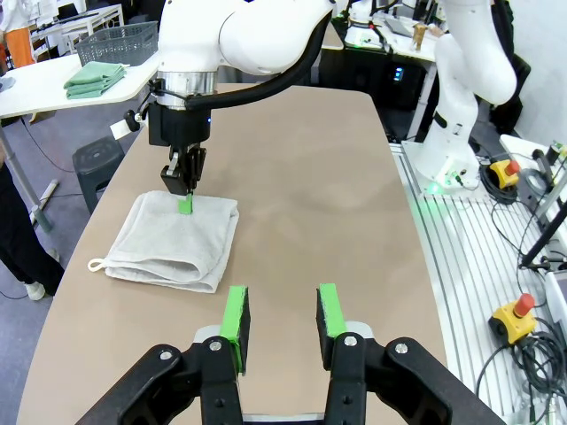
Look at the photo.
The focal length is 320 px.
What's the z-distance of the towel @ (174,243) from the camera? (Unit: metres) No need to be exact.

Approx. 0.50m

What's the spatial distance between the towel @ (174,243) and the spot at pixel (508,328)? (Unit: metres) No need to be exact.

Approx. 0.65m

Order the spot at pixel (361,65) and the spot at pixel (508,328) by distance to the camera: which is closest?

The spot at pixel (508,328)

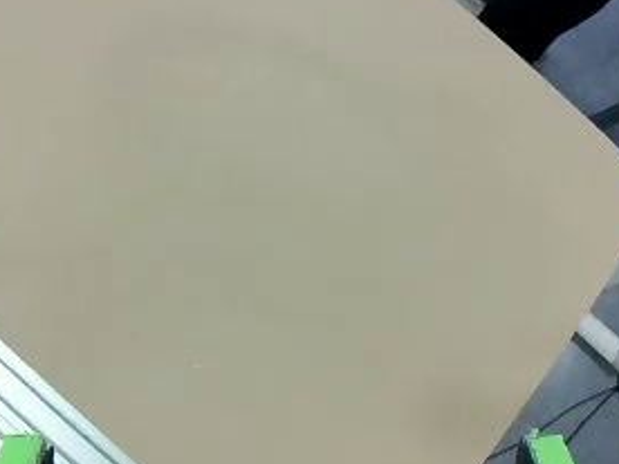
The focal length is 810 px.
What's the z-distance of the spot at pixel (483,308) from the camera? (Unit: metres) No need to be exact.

Approx. 0.81m

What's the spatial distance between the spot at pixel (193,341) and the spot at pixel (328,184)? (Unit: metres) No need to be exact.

Approx. 0.20m

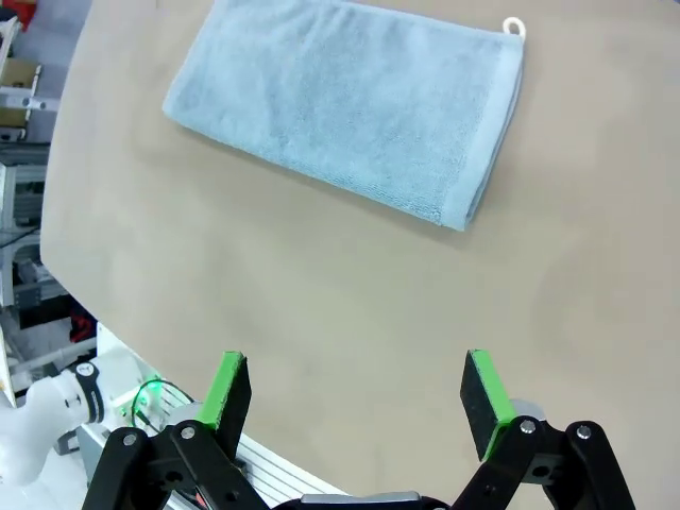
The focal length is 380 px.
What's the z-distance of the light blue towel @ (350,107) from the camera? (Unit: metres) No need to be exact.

Approx. 0.33m

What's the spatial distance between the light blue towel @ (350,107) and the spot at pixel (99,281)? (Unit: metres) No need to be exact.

Approx. 0.46m

